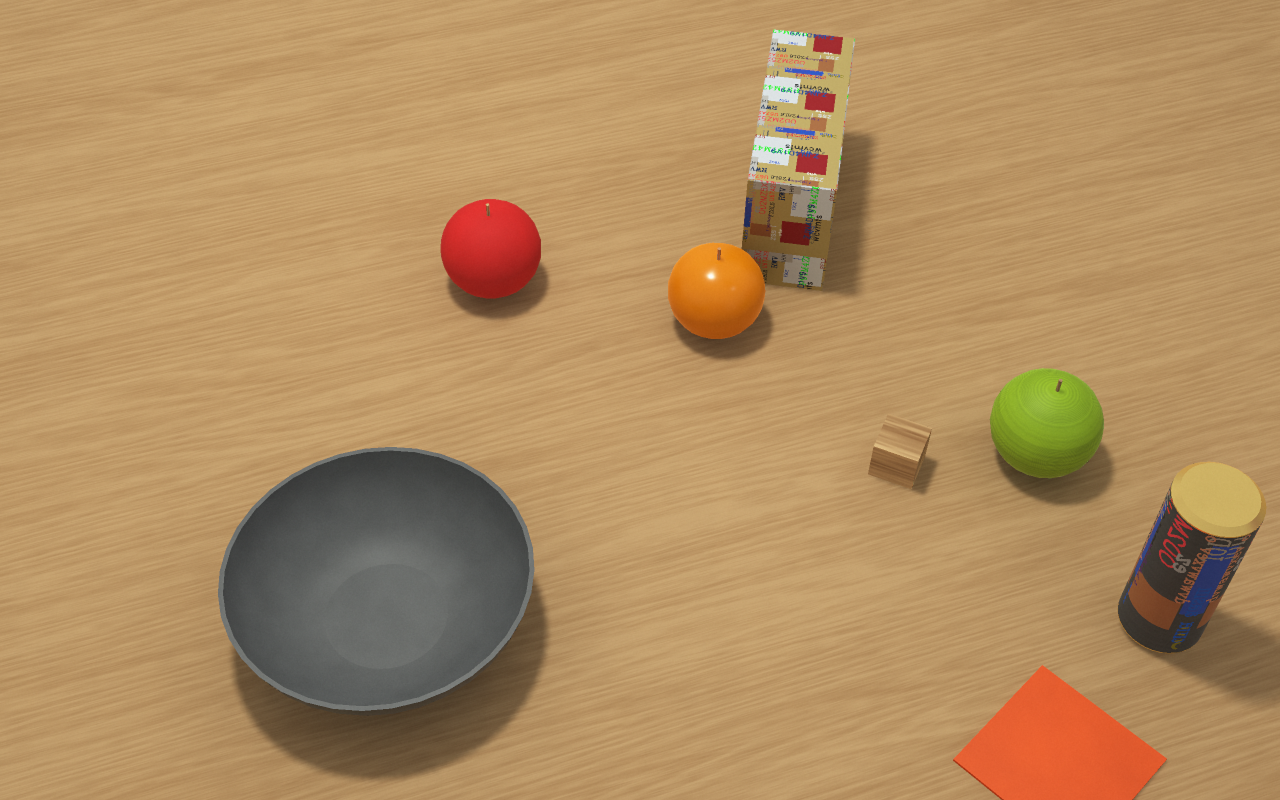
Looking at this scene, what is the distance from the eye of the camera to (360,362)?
3.742 feet

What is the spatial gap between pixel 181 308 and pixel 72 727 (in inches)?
13.38

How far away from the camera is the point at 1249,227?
1241mm

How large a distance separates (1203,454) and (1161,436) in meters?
0.030

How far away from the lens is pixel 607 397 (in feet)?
3.684

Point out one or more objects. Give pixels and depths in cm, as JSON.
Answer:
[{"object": "block", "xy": [899, 451], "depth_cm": 105.7}, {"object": "tile", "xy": [1057, 748], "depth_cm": 95.2}]

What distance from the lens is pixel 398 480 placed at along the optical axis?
1.033m

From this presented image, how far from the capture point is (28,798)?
925 mm

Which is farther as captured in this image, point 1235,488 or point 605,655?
point 605,655

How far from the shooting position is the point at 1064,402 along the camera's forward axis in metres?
1.038

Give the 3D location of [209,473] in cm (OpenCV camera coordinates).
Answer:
(-28.9, 4.9, 107.6)

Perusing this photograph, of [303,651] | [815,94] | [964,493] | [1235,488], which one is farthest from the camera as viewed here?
[815,94]

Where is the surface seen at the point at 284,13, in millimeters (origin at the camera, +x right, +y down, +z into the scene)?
(-309, -336, 1395)

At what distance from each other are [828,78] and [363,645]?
1.761ft

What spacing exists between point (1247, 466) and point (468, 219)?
22.24 inches

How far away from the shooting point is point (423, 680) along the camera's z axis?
96.9 cm

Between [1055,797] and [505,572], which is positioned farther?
[505,572]

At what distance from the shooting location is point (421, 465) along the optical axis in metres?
1.027
